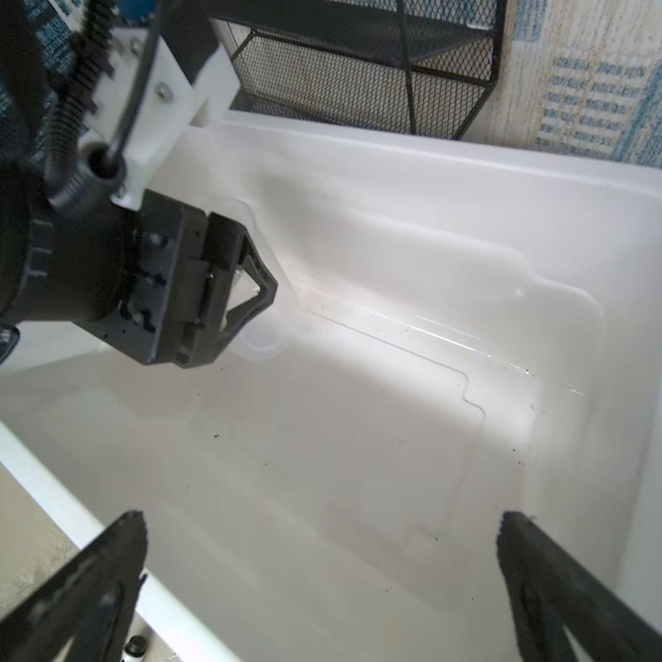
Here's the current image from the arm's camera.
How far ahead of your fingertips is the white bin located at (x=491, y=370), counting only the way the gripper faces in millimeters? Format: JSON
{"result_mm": 191}
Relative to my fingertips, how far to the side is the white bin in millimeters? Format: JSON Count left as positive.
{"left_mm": -140}
